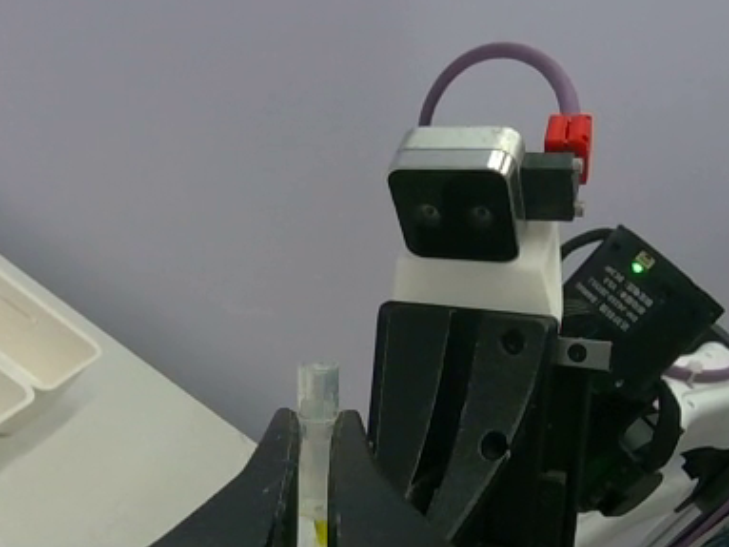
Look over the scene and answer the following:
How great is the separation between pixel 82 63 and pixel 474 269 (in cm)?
61.1

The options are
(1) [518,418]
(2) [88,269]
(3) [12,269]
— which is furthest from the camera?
(2) [88,269]

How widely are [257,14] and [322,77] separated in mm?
82

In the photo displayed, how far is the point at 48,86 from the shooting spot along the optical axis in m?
0.750

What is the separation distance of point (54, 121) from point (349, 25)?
1.025 feet

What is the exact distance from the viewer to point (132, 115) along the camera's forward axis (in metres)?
0.745

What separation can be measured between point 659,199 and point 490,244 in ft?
1.658

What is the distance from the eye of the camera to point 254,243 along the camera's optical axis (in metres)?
0.758

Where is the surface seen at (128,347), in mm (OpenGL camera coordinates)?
(-256, -81, -797)

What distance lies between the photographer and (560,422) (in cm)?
24.3

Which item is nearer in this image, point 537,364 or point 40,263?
point 537,364

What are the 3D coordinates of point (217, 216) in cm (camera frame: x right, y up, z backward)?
(-14.8, 5.6, -75.7)

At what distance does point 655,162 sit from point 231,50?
1.340 ft

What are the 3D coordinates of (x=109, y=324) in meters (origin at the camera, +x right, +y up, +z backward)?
(-0.275, -0.056, -0.793)

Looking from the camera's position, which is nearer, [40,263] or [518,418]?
[518,418]

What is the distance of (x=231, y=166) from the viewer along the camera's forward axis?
0.744m

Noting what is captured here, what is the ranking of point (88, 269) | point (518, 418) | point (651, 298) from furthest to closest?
1. point (88, 269)
2. point (651, 298)
3. point (518, 418)

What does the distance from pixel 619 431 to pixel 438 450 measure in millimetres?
146

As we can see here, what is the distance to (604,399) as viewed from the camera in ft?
1.048

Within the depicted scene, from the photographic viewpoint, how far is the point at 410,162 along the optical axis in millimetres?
241

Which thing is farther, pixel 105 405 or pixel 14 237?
pixel 14 237

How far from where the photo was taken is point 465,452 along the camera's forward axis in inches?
8.43

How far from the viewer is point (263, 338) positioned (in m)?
0.778
